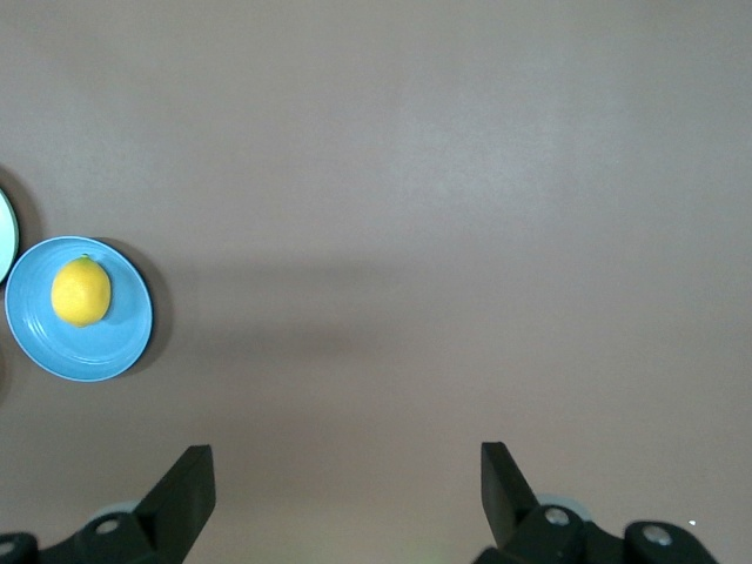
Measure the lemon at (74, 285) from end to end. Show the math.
True size ≈ 7.6 cm
Opposite edges: (59, 270), (104, 315)
Size in the image = √((104 - 59)² + (315 - 270)²) = 64 px
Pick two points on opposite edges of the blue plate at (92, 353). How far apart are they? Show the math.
True size ≈ 19.6 cm
Opposite edges: (79, 237), (79, 381)
Size in the image = 381 - 237 = 144 px
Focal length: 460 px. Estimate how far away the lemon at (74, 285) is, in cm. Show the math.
Depth = focal length × true size / size in the image = 460 × 7.6 / 64 = 54.6 cm
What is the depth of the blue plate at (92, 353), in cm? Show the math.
Depth = focal length × true size / size in the image = 460 × 19.6 / 144 = 62.6 cm
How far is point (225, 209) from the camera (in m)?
0.593
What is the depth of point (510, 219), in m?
0.579
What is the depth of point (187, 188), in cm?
59.0
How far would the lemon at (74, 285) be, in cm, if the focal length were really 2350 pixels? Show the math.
Depth = focal length × true size / size in the image = 2350 × 7.6 / 64 = 279.1 cm
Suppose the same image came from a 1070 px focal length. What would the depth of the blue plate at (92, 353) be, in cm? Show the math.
Depth = focal length × true size / size in the image = 1070 × 19.6 / 144 = 145.6 cm
